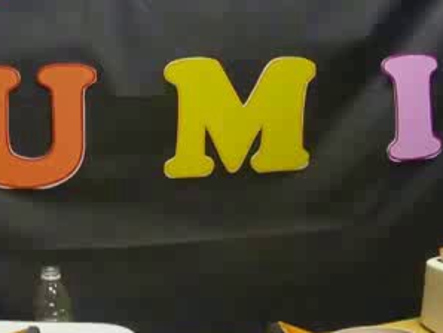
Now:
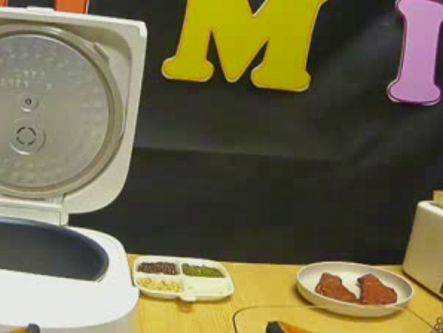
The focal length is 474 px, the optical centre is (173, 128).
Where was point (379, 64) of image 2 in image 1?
[375, 128]
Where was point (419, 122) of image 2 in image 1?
[423, 177]
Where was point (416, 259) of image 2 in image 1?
[431, 313]
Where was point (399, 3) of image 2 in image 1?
[385, 64]
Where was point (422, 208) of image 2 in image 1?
[431, 266]
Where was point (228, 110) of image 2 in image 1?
[234, 199]
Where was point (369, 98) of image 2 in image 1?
[370, 164]
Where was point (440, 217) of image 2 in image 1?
out of view
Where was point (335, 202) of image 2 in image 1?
[352, 268]
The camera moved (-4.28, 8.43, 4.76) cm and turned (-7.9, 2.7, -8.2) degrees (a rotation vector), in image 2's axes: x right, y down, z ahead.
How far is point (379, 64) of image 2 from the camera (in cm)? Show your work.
Same point in image 1: (375, 128)
Lens distortion: too large to triangulate
Estimated depth ≈ 96.2 cm
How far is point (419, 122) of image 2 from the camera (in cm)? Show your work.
Same point in image 1: (423, 177)
Lens distortion: too large to triangulate
Estimated depth ≈ 97.9 cm
